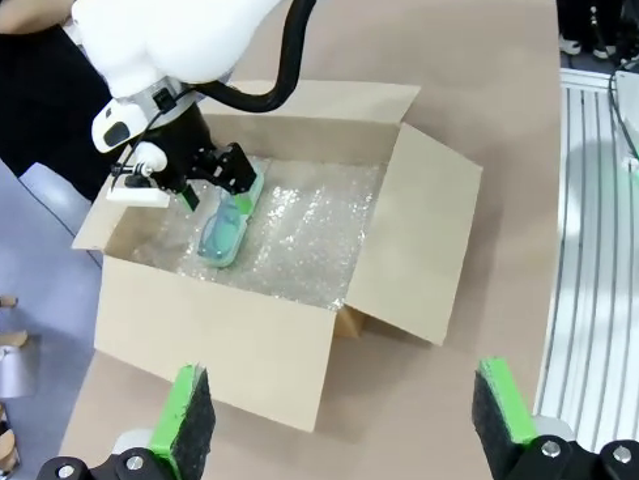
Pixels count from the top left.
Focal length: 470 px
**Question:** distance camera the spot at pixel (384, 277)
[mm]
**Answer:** It's about 481 millimetres away.

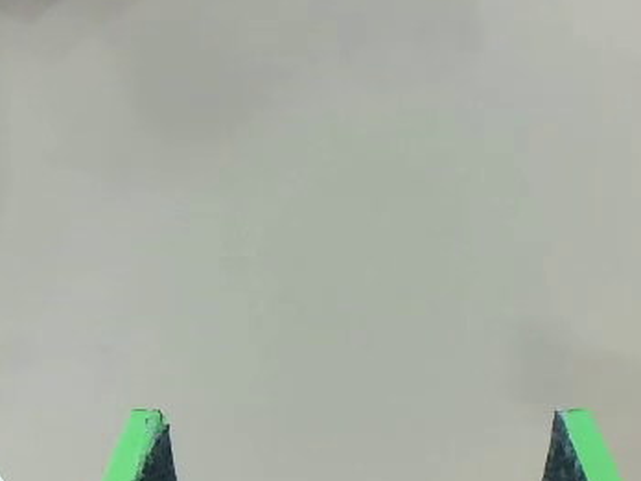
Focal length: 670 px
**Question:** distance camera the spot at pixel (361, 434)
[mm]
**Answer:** It's about 387 millimetres away.

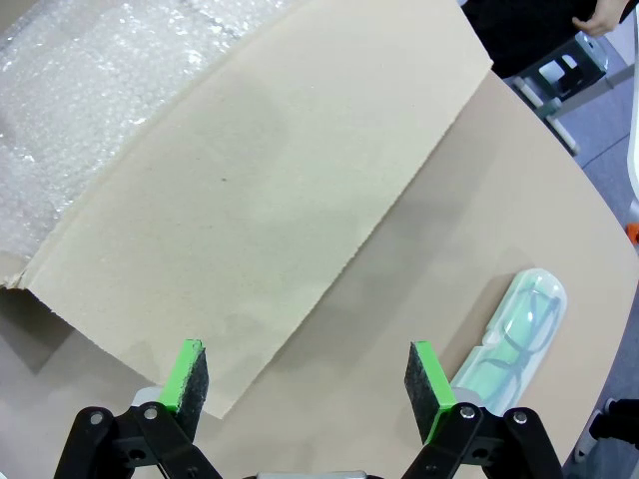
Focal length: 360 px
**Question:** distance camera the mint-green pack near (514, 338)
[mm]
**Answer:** It's about 261 millimetres away.

